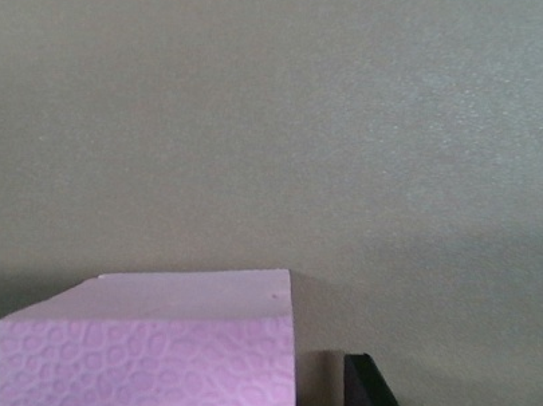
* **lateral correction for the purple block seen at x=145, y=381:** 0.2 inches to the left
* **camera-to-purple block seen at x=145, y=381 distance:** 3.9 inches
